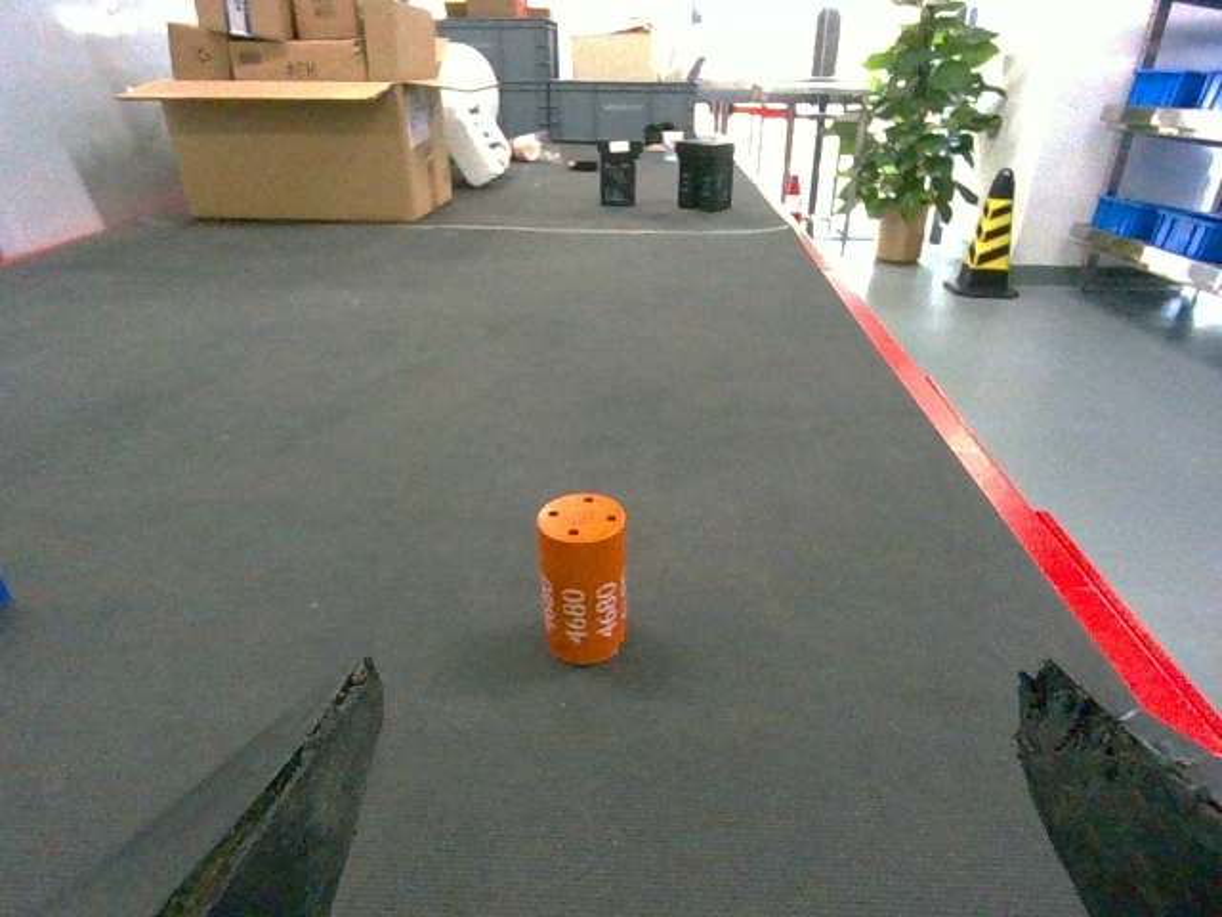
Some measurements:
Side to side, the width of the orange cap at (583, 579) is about 4.2 cm.
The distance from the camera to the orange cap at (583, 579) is 37.3 cm.
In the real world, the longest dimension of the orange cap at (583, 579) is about 9.0 cm.
